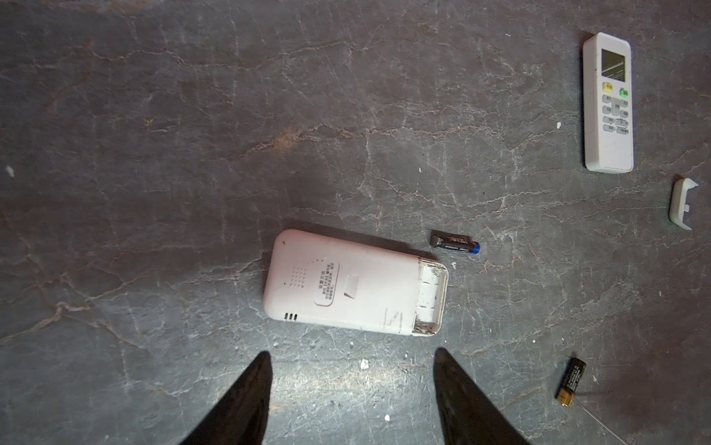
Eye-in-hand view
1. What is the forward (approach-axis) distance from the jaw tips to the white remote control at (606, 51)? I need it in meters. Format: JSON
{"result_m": 0.237}
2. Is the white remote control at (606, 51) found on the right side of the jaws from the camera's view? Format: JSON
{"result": true}
